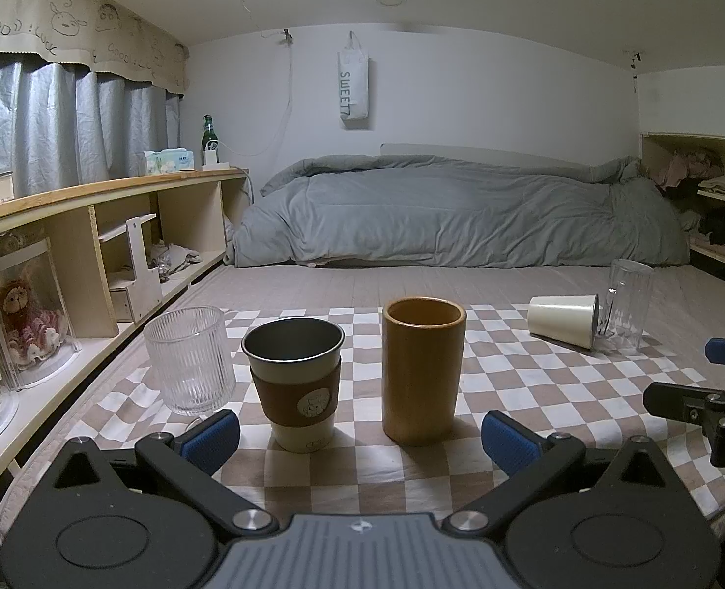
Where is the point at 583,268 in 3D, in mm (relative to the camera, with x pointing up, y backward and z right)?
(111, -1160, 799)

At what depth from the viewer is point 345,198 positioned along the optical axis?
1.208 metres

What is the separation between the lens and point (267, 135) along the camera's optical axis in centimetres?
142.0

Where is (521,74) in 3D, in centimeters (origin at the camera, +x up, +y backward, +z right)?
(101.9, -134.9, 71.3)

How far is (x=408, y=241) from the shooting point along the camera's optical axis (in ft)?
3.813

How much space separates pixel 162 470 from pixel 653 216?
177.2 cm

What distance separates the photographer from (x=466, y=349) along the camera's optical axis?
0.486 metres

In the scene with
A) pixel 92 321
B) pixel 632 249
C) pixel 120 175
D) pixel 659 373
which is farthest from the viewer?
pixel 632 249

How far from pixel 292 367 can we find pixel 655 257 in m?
1.530

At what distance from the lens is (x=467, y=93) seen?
1.387 meters

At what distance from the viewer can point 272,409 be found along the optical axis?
0.940 feet

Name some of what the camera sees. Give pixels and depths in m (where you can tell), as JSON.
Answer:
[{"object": "tall brown cup", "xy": [422, 369], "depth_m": 0.287}, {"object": "wooden shelf", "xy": [115, 243]}, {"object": "mug", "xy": [627, 303], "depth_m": 0.433}, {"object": "ribbed stemmed glass", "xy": [189, 359]}, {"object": "grey duvet", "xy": [459, 214], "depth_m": 1.199}, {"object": "sleeved steel cup", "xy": [294, 381], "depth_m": 0.270}]

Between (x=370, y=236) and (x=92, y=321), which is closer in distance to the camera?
(x=92, y=321)

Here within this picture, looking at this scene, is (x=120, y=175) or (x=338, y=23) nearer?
(x=120, y=175)

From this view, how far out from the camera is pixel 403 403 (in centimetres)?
30.4

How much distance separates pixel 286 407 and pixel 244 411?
109 millimetres

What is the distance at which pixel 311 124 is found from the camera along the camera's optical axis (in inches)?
55.73

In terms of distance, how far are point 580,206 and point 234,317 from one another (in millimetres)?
1338
